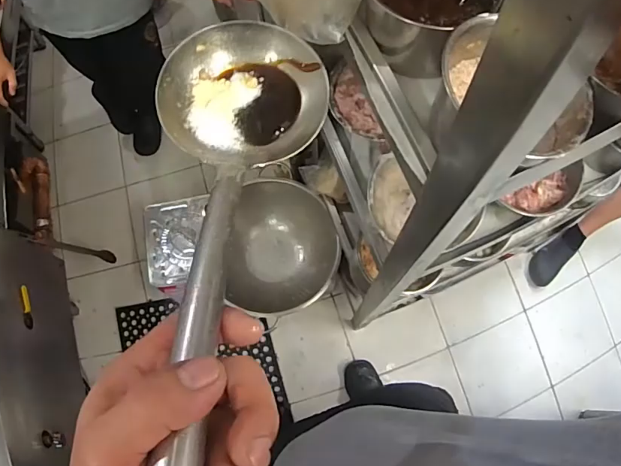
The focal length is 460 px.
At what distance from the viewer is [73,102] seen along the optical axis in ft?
5.617

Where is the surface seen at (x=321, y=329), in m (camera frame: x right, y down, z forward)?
(0.038, 0.309, 1.456)

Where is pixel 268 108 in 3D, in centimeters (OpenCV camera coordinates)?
(-3.4, -10.1, 36.4)

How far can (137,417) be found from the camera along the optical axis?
0.157 meters

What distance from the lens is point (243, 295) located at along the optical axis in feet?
3.403

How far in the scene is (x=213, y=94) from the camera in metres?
0.358

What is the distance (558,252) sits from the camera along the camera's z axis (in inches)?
59.06

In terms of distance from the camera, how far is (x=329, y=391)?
1.422 metres

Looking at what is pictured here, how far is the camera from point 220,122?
357 mm

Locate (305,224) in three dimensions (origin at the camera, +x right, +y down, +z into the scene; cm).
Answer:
(-1.2, -1.9, 111.1)

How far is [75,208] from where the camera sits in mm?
1556

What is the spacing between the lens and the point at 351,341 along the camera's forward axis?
1454mm
